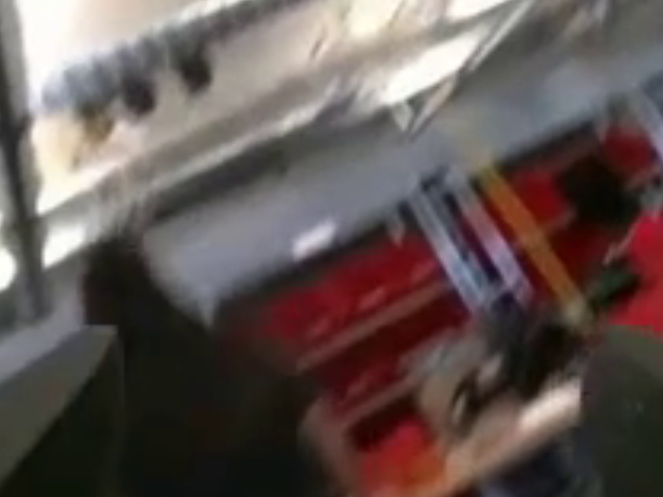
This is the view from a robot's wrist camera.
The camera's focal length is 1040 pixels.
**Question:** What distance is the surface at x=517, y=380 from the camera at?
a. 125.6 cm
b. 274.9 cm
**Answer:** b

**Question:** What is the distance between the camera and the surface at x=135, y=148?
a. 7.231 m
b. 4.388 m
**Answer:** b

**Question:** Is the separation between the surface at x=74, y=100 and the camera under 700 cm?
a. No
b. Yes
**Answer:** b

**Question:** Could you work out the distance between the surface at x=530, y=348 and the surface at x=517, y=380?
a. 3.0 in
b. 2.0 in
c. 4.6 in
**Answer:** c

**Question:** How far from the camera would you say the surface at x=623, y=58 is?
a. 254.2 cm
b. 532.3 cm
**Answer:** b

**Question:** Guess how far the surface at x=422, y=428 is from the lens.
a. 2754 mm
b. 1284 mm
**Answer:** a

